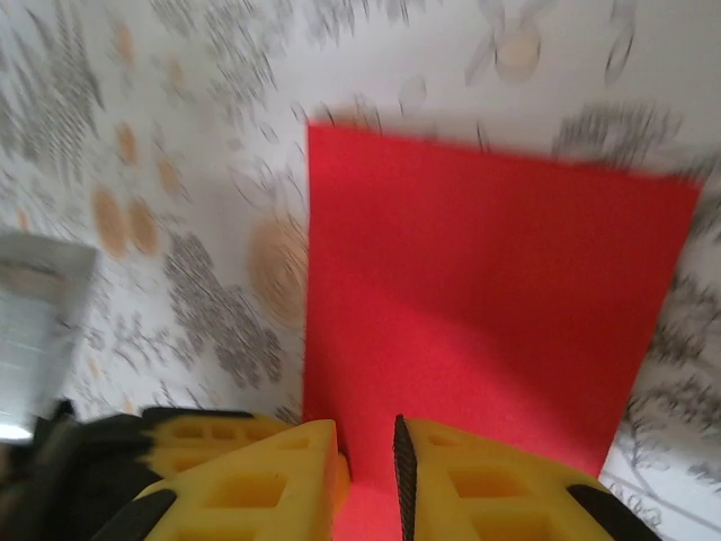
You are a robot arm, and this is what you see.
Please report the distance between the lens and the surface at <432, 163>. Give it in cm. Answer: around 10.5 centimetres
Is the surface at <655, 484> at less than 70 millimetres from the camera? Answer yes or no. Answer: no
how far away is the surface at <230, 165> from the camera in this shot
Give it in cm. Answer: around 15.7 centimetres
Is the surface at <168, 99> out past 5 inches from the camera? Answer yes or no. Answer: yes
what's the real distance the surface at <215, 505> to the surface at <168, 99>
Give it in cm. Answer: around 16.1 centimetres
